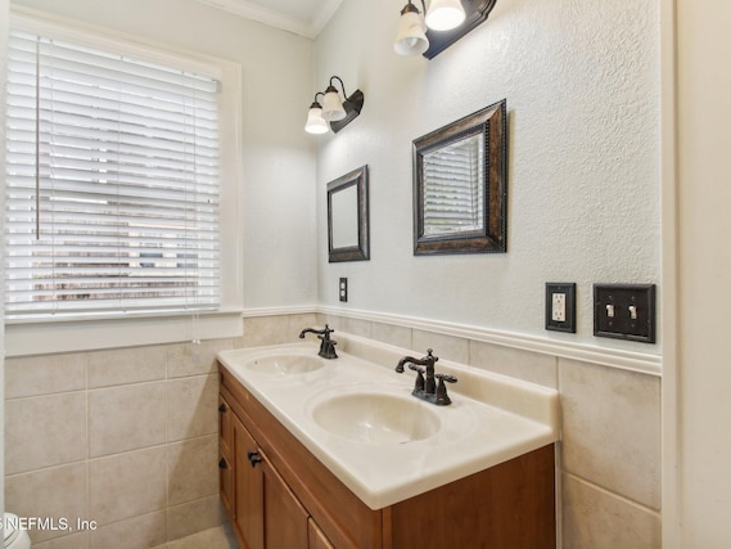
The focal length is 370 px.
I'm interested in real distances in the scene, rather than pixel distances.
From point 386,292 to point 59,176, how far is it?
1468 millimetres

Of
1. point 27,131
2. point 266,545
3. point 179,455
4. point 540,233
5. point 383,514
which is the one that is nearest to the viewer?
point 383,514

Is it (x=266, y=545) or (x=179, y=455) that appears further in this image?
(x=179, y=455)

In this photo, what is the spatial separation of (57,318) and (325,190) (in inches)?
53.4

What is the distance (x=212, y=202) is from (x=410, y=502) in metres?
1.67

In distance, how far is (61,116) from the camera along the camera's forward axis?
159cm

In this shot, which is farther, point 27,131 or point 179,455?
point 179,455

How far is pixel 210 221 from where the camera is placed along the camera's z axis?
1.90 metres

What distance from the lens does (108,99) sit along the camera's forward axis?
168cm

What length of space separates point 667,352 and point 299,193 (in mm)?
1836

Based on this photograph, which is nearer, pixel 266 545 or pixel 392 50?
pixel 266 545

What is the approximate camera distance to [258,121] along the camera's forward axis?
2.04 m

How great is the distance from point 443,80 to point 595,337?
3.13ft

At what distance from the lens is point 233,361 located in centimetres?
174

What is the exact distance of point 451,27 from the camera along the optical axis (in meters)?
1.10

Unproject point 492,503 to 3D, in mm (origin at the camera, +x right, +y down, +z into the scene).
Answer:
(289, 520, 848)

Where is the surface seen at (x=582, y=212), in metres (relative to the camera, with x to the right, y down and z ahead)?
(0.53, -0.15, 0.90)

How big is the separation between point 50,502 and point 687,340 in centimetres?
227

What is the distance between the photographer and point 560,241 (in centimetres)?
95

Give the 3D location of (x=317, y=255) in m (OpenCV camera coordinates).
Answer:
(-0.28, -0.11, 2.20)

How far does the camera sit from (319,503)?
2.87 ft

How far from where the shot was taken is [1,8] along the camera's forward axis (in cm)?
63

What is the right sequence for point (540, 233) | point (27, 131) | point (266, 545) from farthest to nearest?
point (27, 131), point (266, 545), point (540, 233)
